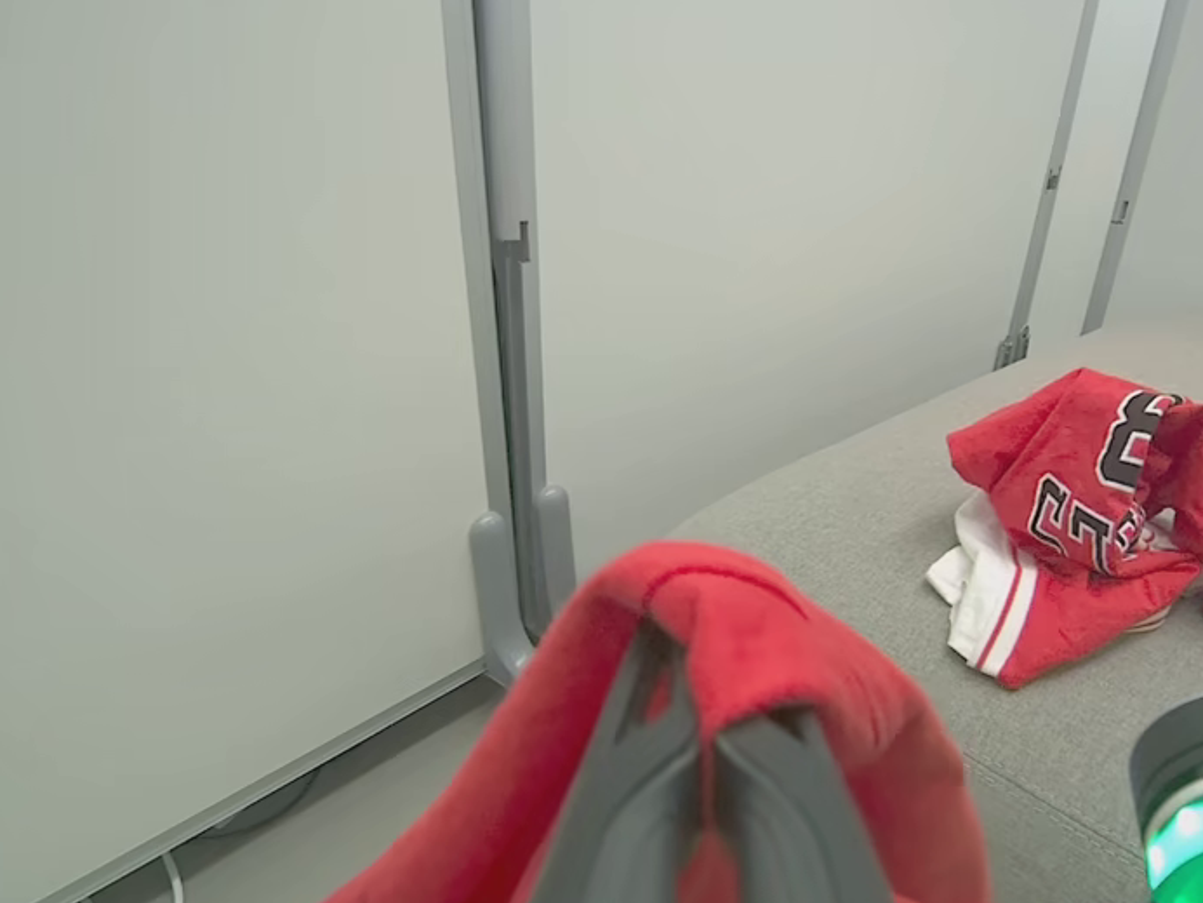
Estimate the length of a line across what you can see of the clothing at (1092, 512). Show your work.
Real span ≈ 15.5 cm
Endpoints: (1069, 372), (1114, 638)
Span in the image = sqrt((1114 - 1069)^2 + (638 - 372)^2) = 270 px
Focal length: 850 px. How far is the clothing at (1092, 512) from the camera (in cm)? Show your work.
Distance from the camera = focal length * real span / span in the image = 850 * 15.5 / 270 = 48.8 cm
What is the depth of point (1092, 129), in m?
1.374
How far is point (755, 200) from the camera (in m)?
0.937
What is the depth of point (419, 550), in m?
0.778
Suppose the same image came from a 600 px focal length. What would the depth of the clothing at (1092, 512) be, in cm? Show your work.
Distance from the camera = focal length * real span / span in the image = 600 * 15.5 / 270 = 34.4 cm
